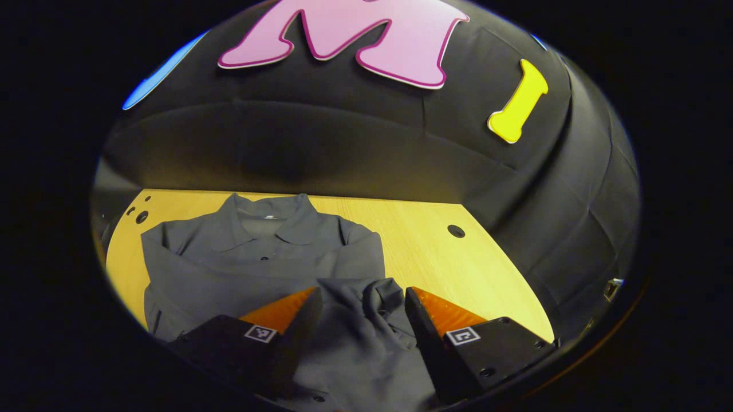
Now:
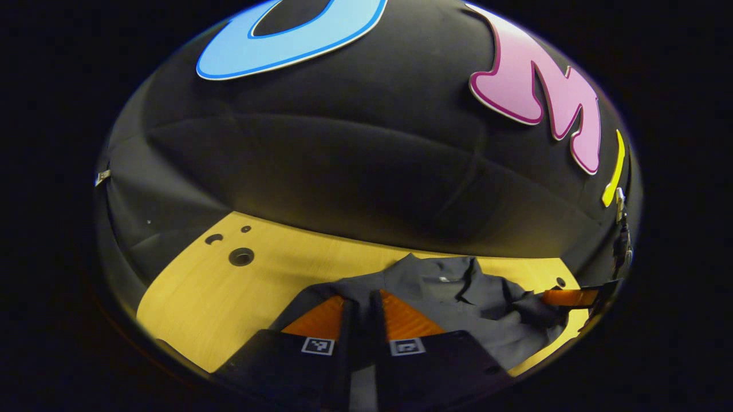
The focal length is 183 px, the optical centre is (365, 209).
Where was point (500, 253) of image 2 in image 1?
[331, 189]
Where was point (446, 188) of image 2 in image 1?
[224, 132]
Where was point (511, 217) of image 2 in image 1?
[300, 145]
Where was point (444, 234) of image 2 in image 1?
[248, 171]
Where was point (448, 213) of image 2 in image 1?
[237, 151]
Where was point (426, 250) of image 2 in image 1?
[252, 190]
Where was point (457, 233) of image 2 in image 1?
[259, 168]
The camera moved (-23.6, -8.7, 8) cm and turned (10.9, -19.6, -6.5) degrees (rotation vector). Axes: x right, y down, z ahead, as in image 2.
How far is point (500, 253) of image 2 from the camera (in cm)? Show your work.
In image 1: (331, 189)
Lens distortion: too large to triangulate
Depth by eye ~ 31.7 cm
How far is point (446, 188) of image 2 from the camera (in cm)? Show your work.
In image 1: (224, 132)
Lens distortion: too large to triangulate
Depth by eye ~ 21.9 cm
